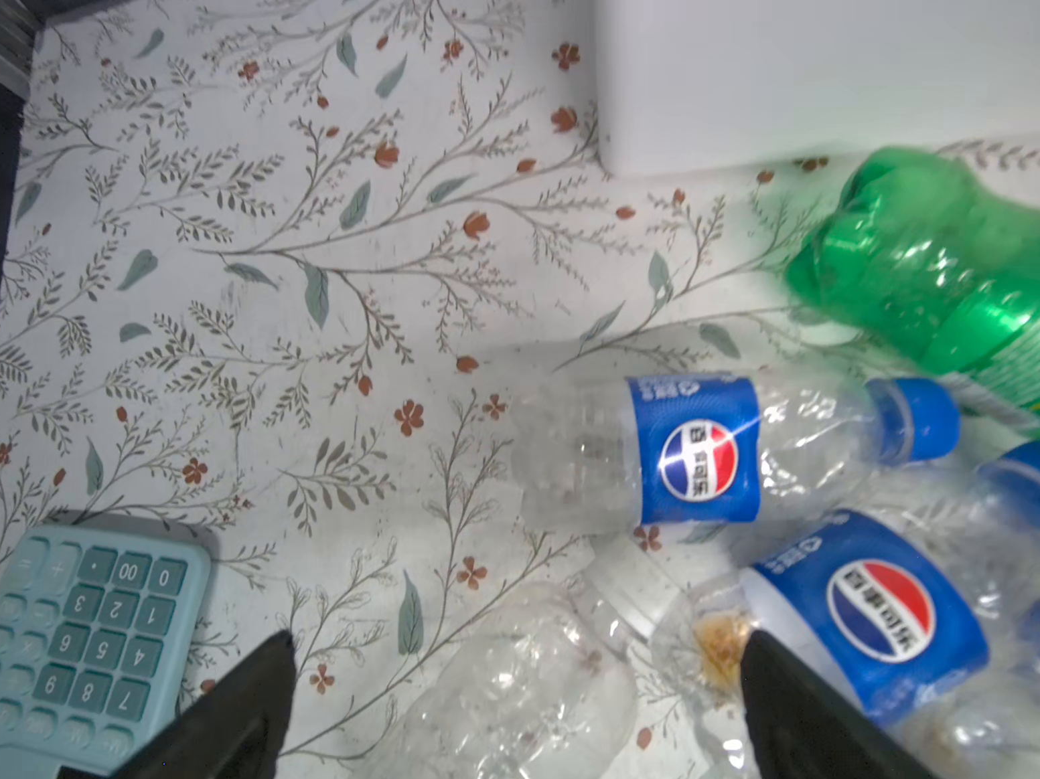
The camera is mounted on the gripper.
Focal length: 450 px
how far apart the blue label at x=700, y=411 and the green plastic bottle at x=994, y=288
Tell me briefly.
That's roughly 10.1 cm.

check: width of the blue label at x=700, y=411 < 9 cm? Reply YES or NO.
YES

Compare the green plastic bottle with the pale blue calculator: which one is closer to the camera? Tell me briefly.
the green plastic bottle

